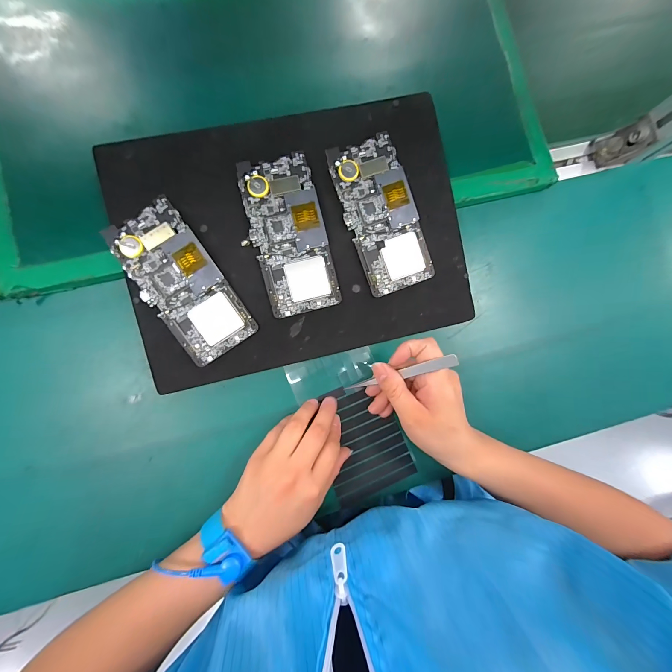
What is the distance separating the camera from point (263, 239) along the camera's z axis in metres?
0.301

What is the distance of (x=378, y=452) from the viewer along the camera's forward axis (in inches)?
12.92

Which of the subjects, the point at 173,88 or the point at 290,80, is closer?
the point at 173,88

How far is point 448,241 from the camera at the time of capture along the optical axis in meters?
0.326

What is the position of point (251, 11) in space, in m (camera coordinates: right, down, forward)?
(-0.166, -0.636, 0.585)

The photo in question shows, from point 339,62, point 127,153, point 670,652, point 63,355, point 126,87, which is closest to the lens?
point 670,652

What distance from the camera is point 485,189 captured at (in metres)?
0.330

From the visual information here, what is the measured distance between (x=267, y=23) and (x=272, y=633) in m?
0.930

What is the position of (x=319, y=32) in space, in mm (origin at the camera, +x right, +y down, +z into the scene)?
(-35, -655, 643)

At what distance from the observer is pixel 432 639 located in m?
0.164

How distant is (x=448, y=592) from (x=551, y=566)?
0.079 m

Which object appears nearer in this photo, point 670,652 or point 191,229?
point 670,652

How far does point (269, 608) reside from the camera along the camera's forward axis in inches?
7.96

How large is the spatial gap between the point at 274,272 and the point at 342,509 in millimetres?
262

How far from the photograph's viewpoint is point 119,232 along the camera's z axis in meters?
0.281

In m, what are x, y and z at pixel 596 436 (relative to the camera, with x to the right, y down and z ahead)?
(1.625, 0.628, 1.862)

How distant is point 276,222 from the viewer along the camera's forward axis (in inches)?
11.85

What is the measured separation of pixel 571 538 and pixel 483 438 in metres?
0.089

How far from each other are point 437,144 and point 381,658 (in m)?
0.410

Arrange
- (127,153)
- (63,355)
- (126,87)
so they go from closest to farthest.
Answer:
(127,153) < (63,355) < (126,87)

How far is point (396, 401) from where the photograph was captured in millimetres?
271

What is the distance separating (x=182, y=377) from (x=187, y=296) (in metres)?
0.083

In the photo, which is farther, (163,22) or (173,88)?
(173,88)
